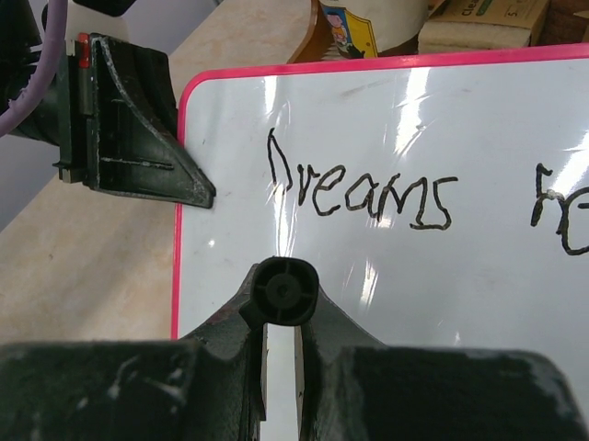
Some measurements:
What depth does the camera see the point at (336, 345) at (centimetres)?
Looks like 7.5cm.
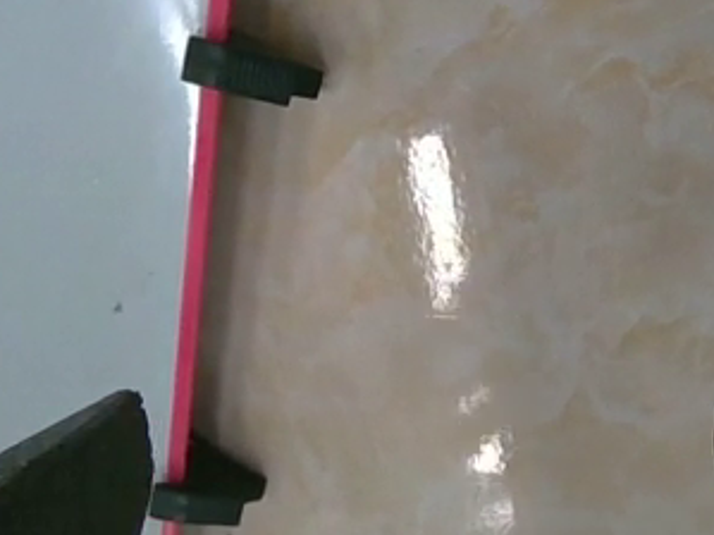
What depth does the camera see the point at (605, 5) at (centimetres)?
Looks like 23.4cm.
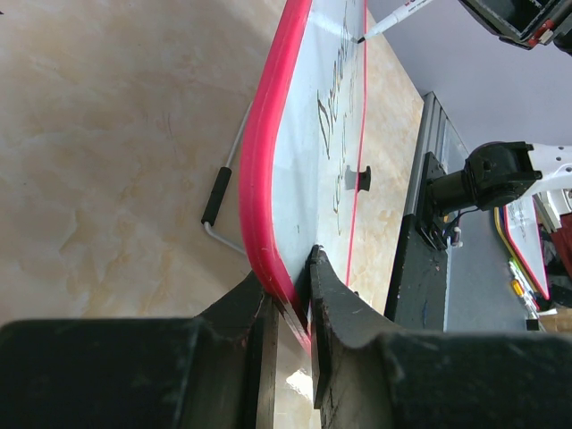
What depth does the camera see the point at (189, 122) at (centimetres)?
Looks like 27.8cm.
